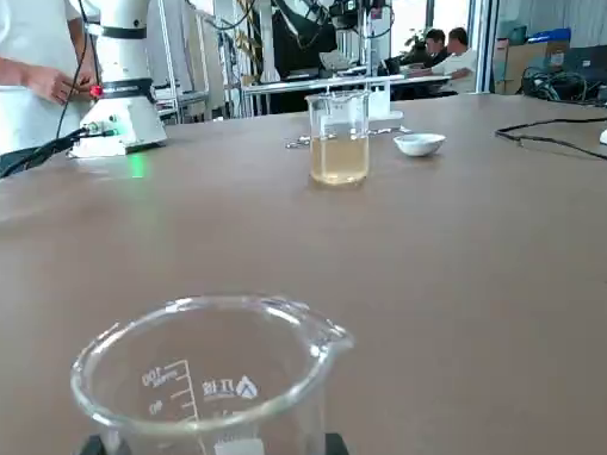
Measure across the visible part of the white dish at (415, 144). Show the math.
True span ~ 5.7 cm
Edge pixels: (397, 145), (440, 145)
Span in pixels = 440 - 397 = 43 px
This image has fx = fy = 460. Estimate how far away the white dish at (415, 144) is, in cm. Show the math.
Depth = focal length * true span / span in pixels = 460 * 5.7 / 43 = 61.0 cm
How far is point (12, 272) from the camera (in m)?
0.386
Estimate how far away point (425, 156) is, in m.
0.655
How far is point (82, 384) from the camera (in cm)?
11.9
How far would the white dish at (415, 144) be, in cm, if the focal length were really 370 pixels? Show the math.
Depth = focal length * true span / span in pixels = 370 * 5.7 / 43 = 49.0 cm
